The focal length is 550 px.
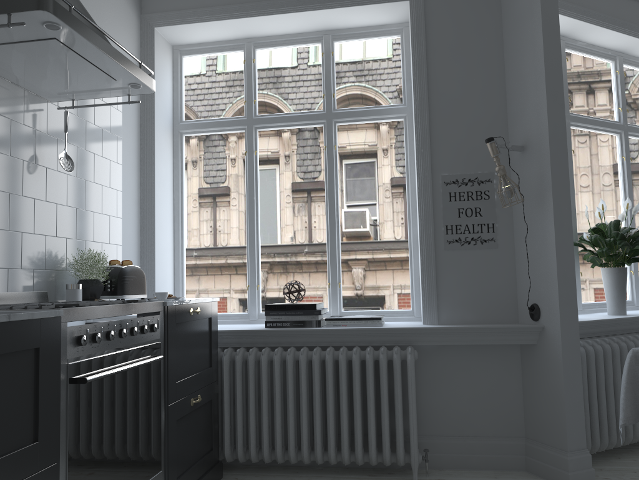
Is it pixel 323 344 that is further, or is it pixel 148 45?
pixel 148 45

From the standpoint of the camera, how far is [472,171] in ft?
11.0

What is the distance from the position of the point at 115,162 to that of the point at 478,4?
2.44m

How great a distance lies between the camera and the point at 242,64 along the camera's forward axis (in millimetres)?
4017

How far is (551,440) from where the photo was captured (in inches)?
118

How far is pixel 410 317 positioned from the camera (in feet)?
12.0

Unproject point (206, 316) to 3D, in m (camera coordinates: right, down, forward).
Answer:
(-0.63, 0.42, 3.07)

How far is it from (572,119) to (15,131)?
142 inches

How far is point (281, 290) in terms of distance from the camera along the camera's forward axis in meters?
3.85

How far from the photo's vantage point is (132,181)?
11.7 ft

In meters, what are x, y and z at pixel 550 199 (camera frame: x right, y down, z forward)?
(1.26, -0.22, 3.02)

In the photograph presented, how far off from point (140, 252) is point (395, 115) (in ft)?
6.37

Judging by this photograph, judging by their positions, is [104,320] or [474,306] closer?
[104,320]

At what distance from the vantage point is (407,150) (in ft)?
12.3

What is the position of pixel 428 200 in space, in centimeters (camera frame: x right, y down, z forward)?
(66, -24, 338)

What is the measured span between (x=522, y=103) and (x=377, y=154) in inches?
39.4

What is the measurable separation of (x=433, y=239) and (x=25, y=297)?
220 cm

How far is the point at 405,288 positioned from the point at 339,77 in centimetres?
154

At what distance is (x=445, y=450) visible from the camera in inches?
128

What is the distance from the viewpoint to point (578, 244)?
378cm

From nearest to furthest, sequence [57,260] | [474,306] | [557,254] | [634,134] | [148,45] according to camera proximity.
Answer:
[57,260] → [557,254] → [474,306] → [148,45] → [634,134]

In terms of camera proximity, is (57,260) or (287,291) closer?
(57,260)

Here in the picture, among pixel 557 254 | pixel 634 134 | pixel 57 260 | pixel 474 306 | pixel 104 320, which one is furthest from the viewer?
pixel 634 134
